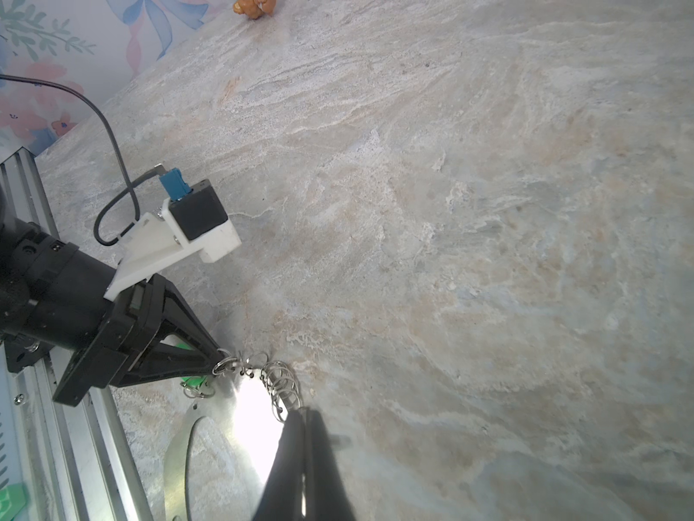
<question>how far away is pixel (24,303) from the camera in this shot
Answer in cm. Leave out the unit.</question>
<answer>14.0</answer>
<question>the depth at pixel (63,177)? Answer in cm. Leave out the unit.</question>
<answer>40.1</answer>
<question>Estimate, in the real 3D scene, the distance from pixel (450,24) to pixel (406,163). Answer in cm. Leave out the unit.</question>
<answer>22.0</answer>
